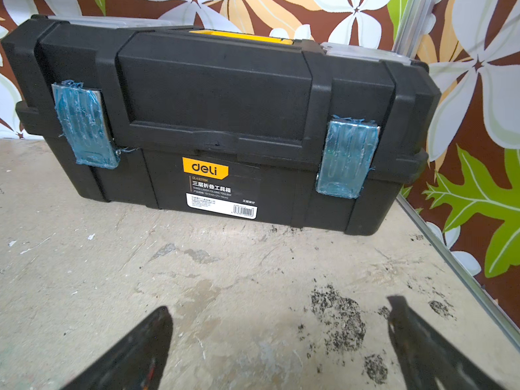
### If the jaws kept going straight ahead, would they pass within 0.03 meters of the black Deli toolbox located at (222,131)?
No

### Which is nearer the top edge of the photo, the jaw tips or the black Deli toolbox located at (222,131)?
The black Deli toolbox located at (222,131)

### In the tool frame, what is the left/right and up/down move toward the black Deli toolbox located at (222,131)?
Left 0.058 meters, up 0.040 meters

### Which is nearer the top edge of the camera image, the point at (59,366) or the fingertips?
The fingertips

